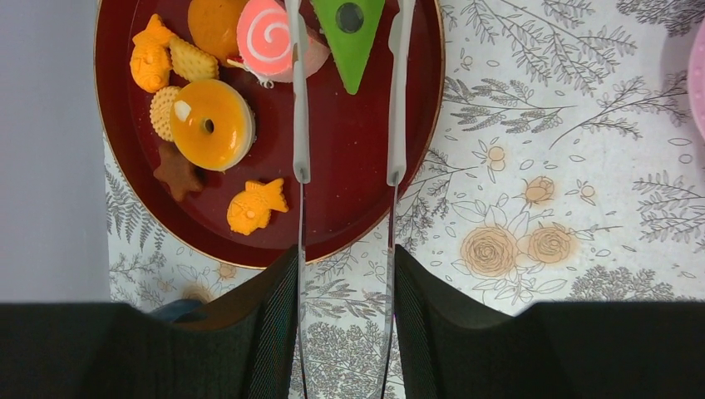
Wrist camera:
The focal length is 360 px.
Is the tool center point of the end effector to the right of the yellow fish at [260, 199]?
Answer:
Yep.
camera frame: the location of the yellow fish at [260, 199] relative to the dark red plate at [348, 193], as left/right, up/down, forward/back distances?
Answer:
Left by 7.2 cm / down by 0.5 cm / forward by 0.9 cm.
